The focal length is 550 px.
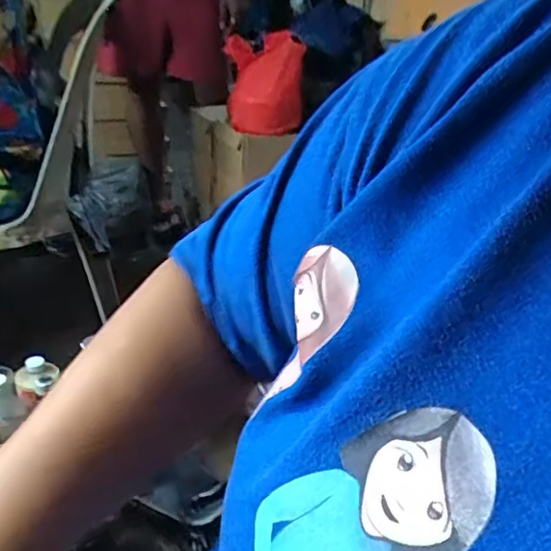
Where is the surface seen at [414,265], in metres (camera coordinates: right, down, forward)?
(0.049, -0.003, 0.194)

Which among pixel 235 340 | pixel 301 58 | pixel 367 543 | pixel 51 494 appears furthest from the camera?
pixel 301 58

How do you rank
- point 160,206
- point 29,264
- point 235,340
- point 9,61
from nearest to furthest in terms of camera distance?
point 235,340
point 9,61
point 29,264
point 160,206

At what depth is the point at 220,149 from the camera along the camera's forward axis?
1218mm

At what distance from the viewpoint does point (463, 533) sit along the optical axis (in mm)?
148

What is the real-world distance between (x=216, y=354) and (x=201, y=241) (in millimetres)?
72

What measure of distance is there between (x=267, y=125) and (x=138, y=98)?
0.825 m

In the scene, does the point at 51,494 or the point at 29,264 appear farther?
the point at 29,264

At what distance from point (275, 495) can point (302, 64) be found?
98.3 cm

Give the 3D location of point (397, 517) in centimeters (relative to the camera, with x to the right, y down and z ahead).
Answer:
(3.5, 7.0, 15.9)

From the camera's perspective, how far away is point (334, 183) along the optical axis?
233mm

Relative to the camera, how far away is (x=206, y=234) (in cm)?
33.1

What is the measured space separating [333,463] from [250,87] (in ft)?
3.257

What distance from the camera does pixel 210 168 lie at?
1.276m

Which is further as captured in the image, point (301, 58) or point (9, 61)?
point (301, 58)

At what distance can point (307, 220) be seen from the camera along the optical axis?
9.78 inches

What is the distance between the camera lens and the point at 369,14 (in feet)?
3.801

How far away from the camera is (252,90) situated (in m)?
1.078

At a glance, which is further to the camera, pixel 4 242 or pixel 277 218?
pixel 4 242

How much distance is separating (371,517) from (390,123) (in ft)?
0.455

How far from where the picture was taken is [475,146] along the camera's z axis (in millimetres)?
188

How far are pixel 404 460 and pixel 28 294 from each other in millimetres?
1724

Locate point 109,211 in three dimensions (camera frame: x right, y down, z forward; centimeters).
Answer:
(-47.6, -18.4, 158.6)
